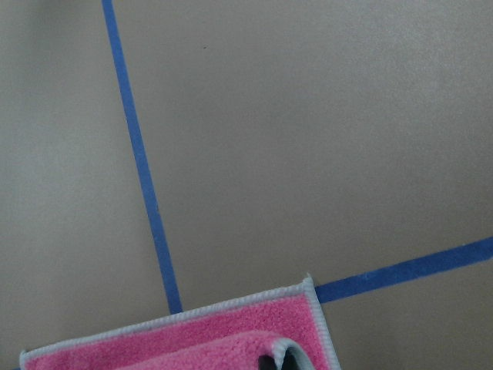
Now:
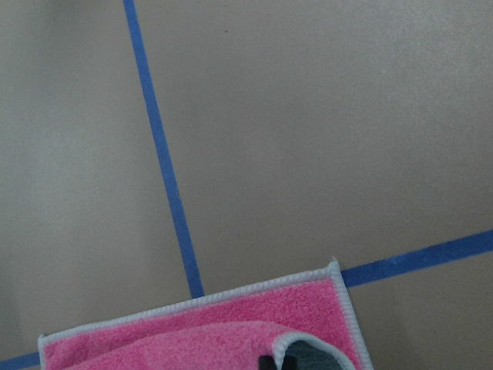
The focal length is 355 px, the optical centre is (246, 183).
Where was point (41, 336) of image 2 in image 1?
[22, 352]
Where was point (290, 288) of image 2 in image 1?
[266, 304]
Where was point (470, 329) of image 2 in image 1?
[439, 345]
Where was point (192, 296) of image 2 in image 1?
[170, 312]
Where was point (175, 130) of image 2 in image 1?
[154, 146]
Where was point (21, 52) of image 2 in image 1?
[4, 67]
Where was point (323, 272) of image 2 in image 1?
[297, 288]
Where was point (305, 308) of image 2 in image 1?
[280, 324]
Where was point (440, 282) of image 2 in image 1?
[410, 298]
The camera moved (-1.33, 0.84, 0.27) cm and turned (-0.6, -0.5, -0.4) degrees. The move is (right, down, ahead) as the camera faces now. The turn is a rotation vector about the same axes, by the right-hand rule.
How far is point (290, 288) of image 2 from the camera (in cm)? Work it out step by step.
In image 1: (266, 304)
Lens distortion: small
Corrected for the turn = (266, 304) rotated by (0.6, 0.5, 0.4) degrees = (268, 300)
Shift in x = 268 - 290 = -22 px
Pixels from centre = 268 - 246 = 22 px
Depth = (focal length * move right - pixels from centre * move ahead) / shift = (355 * (-1.33) - 22 * 0.27) / (-22) = (-472.15 - 5.94) / (-22) = -478.09 / (-22) = 21.7 cm
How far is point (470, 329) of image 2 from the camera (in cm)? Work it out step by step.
In image 1: (439, 345)
Lens distortion: small
Corrected for the turn = (439, 345) rotated by (0.6, 0.5, 0.4) degrees = (441, 343)
Shift in x = 441 - 470 = -29 px
Pixels from centre = 441 - 246 = 195 px
Depth = (focal length * move right - pixels from centre * move ahead) / shift = (355 * (-1.33) - 195 * 0.27) / (-29) = (-472.15 - 52.65) / (-29) = -524.8 / (-29) = 18.1 cm
